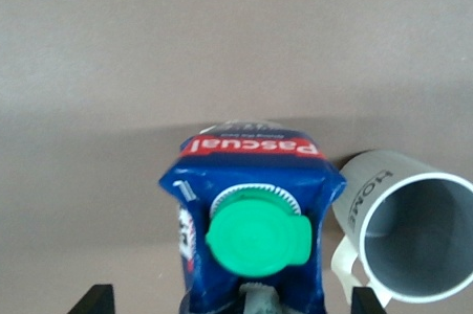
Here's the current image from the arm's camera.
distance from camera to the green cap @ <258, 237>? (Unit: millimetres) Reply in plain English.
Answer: Along the camera's viewing axis, the green cap @ <258, 237> is 135 mm out.
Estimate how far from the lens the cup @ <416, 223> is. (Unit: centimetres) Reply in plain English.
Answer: In camera coordinates, the cup @ <416, 223> has a depth of 32.3 cm.
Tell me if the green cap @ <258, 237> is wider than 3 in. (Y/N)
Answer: N
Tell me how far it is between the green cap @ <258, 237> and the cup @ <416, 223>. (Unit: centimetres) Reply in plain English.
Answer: Straight-line distance, the green cap @ <258, 237> to the cup @ <416, 223>: 22.8 cm.
